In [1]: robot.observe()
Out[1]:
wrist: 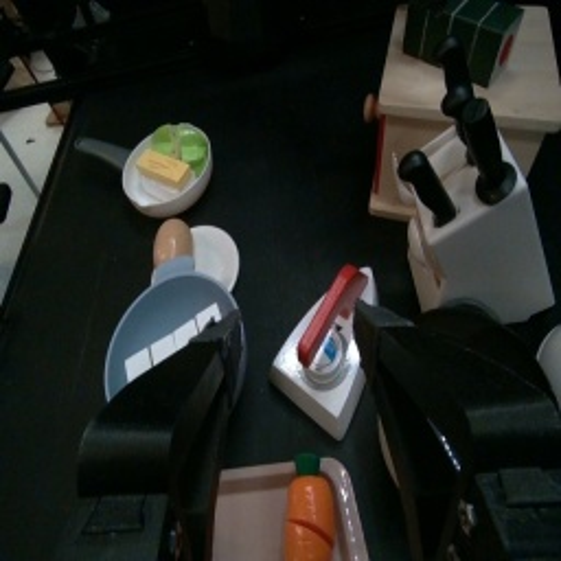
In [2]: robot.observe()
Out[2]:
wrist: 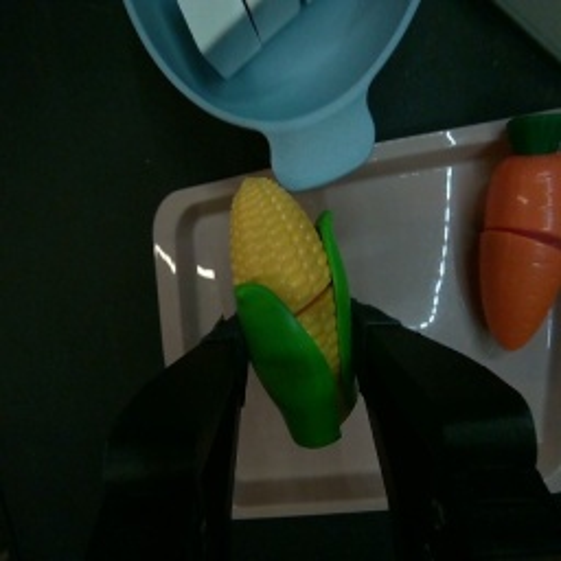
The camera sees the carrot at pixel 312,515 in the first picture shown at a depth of 24.2 centimetres.
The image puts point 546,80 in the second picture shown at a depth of 16.2 centimetres.
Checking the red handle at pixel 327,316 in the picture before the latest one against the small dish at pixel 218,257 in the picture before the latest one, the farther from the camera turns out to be the small dish.
